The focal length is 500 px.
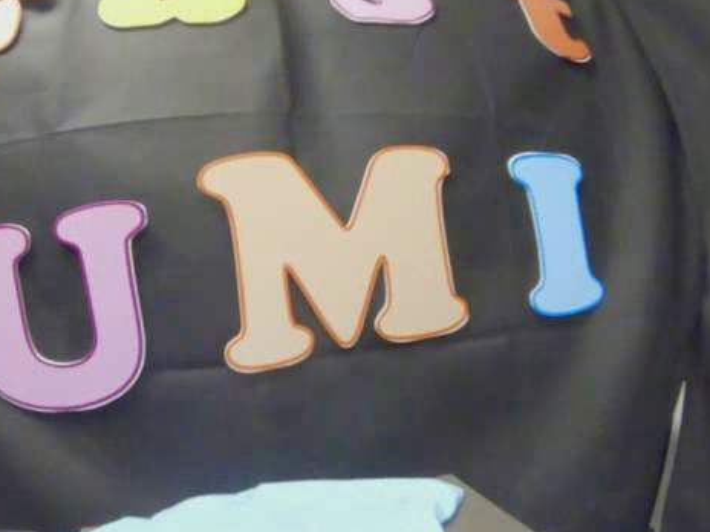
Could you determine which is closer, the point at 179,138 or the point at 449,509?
the point at 449,509

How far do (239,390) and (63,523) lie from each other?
1.092 feet

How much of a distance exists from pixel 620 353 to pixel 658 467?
0.336 m

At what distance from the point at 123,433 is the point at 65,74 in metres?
0.553

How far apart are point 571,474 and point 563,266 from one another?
0.388 metres

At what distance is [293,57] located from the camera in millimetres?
634

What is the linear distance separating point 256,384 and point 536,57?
30.06 inches

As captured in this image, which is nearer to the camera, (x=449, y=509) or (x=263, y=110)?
(x=449, y=509)

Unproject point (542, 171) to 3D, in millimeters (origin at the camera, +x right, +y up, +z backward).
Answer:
(292, 177, -736)

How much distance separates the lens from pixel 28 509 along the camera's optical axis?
489mm

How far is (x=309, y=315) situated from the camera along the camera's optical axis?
61.2 centimetres

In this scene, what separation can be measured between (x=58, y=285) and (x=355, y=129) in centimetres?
43.9

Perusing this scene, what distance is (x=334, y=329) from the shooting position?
618 mm

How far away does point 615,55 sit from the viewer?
2.788 ft

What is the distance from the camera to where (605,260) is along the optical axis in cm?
76.8

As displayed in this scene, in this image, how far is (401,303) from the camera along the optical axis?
64.6 cm

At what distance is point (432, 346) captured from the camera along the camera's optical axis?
2.157 feet

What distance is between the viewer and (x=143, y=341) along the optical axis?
554 mm

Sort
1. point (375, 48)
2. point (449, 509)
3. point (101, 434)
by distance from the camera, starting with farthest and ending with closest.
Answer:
point (375, 48) → point (101, 434) → point (449, 509)

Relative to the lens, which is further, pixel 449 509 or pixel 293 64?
pixel 293 64

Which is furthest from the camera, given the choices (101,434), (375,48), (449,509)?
(375,48)

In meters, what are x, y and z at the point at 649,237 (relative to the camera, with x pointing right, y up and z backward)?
(0.527, 0.085, -0.791)

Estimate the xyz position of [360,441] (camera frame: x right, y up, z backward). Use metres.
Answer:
(0.011, -0.261, -0.619)
